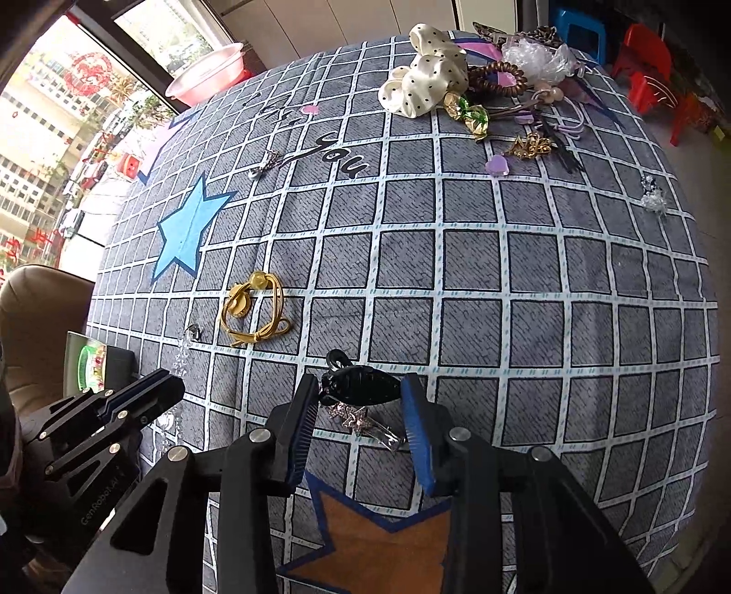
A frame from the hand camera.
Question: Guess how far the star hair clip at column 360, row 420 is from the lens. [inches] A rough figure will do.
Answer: 6

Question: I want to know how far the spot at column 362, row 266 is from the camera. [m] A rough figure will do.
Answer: 0.17

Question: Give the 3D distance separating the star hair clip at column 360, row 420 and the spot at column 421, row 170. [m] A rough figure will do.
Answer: 0.17

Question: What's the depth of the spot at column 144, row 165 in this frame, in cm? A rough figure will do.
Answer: 35

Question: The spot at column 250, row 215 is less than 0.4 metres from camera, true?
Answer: yep

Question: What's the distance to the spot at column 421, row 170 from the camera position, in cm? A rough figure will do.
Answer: 18

